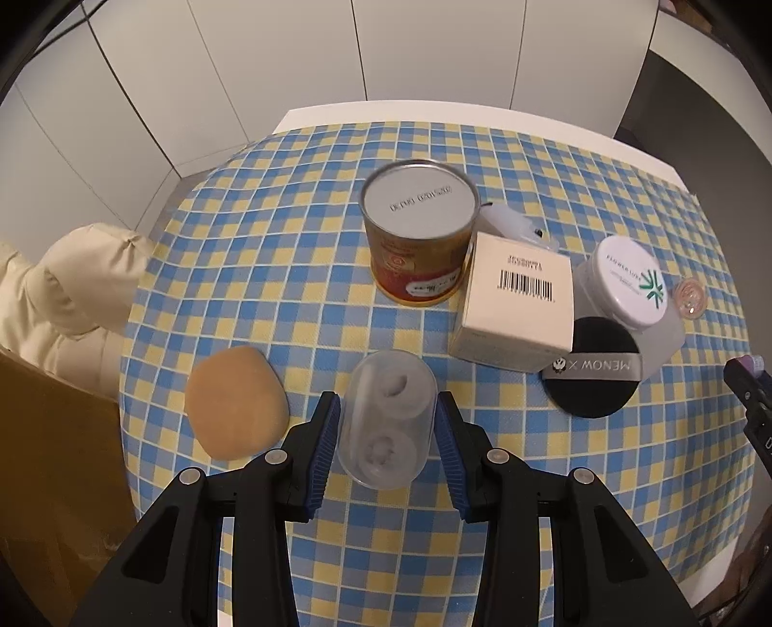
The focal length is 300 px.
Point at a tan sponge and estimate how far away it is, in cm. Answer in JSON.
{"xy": [235, 402], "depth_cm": 14.3}
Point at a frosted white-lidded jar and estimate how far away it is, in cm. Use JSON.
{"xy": [627, 280], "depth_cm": 11.8}
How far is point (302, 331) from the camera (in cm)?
16.9
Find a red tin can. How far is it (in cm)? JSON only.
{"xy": [419, 241], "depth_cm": 11.7}
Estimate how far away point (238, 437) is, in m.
0.138
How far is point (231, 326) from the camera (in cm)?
17.5
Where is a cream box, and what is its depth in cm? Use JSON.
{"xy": [519, 302], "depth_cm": 11.7}
